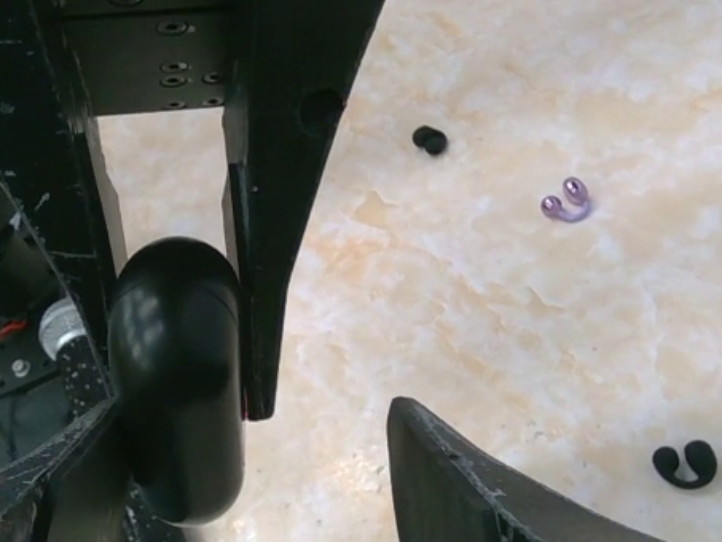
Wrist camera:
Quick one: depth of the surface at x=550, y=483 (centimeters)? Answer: 36.4
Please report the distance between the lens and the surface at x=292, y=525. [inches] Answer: 15.1
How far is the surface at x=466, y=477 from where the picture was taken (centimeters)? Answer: 10.0
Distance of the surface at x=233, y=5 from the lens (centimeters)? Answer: 12.4
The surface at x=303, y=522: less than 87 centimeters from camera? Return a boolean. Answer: true
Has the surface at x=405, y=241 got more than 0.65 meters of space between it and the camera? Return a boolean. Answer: false
